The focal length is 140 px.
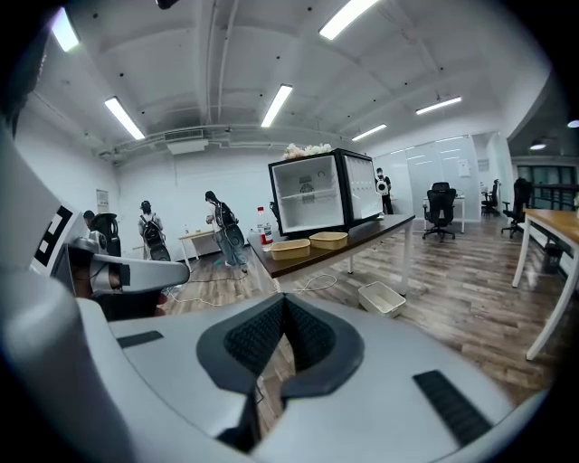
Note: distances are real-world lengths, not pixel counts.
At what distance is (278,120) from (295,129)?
715mm

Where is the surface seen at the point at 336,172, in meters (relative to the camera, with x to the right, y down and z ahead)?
(0.293, -0.334, 0.760)

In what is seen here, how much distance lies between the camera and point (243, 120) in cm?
308.8

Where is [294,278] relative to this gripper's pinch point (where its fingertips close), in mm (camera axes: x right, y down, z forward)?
(32, 137, 385)

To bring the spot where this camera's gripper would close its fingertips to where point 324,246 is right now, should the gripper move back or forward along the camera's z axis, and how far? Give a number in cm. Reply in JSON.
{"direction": "forward", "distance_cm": 48.6}

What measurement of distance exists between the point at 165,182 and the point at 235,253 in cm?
288.2

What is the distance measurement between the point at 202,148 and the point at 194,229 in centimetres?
216.4

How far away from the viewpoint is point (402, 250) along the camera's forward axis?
1.945 metres

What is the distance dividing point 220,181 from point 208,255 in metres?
2.081

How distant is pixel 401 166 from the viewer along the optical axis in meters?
3.480

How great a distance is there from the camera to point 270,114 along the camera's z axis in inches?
89.37

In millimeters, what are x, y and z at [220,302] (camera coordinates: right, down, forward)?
(-834, 920, 1471)

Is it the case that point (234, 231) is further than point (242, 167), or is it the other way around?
point (242, 167)

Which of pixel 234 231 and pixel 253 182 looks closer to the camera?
pixel 234 231

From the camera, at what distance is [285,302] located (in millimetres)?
98

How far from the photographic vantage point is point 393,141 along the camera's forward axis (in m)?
3.459

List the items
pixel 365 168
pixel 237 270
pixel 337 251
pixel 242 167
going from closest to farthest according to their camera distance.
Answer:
pixel 337 251 < pixel 365 168 < pixel 237 270 < pixel 242 167

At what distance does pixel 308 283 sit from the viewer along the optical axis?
1.654 metres

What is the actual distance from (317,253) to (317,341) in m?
0.499

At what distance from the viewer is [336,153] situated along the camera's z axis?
2.332 ft

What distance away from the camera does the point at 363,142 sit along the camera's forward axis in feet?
14.618

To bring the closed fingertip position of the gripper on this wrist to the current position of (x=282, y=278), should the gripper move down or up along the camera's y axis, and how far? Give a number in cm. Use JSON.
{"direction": "down", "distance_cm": 12.6}

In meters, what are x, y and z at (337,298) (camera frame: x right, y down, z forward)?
(0.512, 0.726, 1.266)

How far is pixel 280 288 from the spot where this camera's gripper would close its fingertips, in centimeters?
41.6

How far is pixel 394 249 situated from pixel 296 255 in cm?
241.3

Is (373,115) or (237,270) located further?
(373,115)

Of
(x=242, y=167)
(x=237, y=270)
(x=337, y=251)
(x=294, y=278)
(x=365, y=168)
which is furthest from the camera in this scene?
(x=242, y=167)
